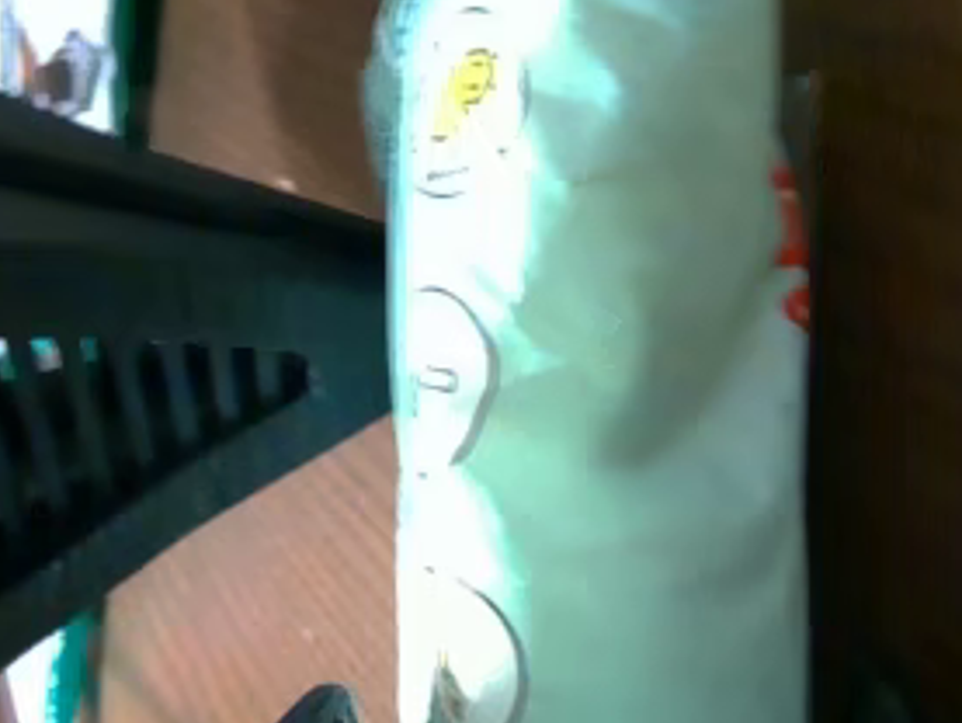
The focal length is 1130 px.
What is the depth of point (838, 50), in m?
0.10
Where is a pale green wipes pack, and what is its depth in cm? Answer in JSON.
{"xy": [574, 71], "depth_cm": 7.6}
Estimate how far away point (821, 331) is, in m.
0.10
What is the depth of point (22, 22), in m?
0.27
